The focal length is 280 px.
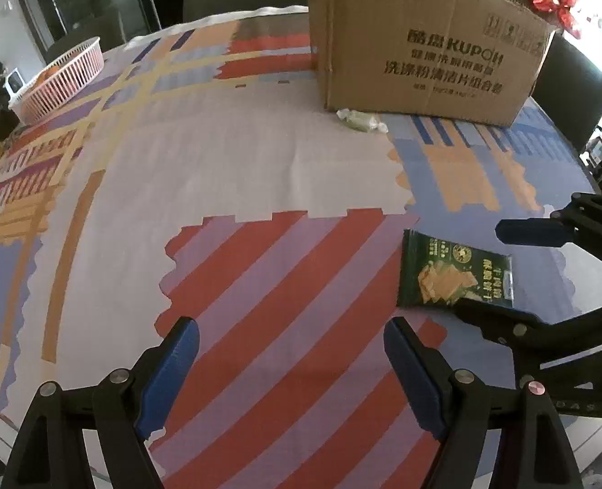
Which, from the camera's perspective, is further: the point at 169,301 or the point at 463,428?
the point at 169,301

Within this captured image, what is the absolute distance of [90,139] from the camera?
0.856 feet

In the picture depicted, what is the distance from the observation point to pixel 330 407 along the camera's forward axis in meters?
0.132

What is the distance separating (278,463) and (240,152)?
227mm

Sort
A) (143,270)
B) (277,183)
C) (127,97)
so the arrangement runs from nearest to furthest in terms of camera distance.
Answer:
(143,270) < (277,183) < (127,97)

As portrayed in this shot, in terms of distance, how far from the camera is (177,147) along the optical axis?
0.233 m

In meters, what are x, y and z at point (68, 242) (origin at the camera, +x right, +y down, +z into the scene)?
(-0.210, -0.002, 0.188)

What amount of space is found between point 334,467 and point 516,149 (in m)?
0.336

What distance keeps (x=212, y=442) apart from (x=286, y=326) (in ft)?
0.270

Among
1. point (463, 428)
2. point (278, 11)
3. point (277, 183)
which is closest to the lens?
point (463, 428)

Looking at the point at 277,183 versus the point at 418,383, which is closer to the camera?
the point at 418,383

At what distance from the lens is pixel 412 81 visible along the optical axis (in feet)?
0.676

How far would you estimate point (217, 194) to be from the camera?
0.663ft

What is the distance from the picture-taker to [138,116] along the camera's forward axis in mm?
270

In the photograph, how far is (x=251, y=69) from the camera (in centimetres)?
30.2

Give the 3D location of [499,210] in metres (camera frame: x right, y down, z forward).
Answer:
(0.166, -0.029, 0.189)

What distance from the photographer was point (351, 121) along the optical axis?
0.229 meters

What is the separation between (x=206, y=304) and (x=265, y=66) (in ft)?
0.990

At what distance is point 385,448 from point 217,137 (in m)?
0.269

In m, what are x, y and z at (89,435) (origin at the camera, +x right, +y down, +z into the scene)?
(-0.142, 0.130, 0.114)

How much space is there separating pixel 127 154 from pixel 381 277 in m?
0.263

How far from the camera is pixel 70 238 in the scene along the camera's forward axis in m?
0.190

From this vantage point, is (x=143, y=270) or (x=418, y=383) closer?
(x=418, y=383)
